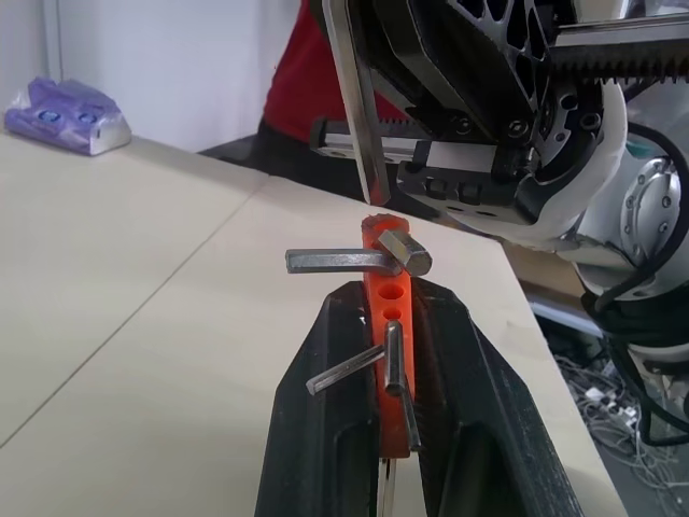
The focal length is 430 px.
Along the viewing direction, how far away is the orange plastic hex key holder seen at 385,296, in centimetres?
8.0 cm.
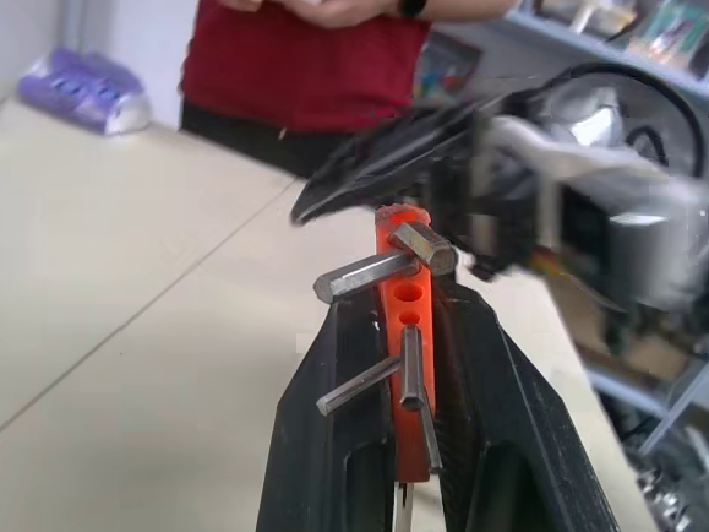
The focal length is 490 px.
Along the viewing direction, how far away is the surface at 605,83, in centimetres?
22.2 cm.
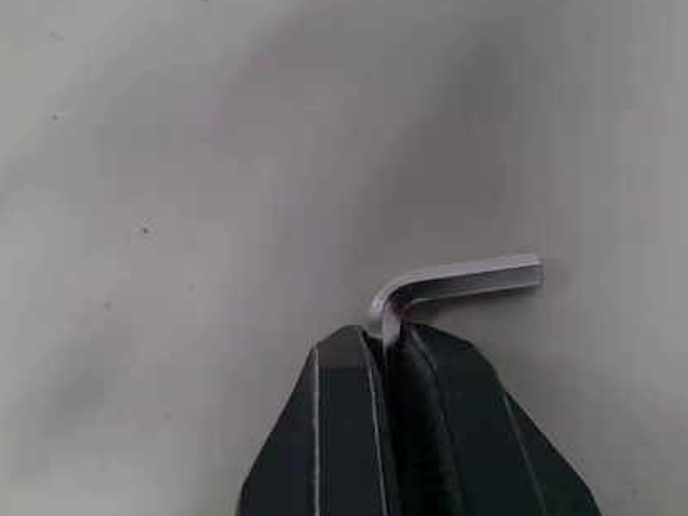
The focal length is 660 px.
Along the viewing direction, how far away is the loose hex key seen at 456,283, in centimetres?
10.0 cm.
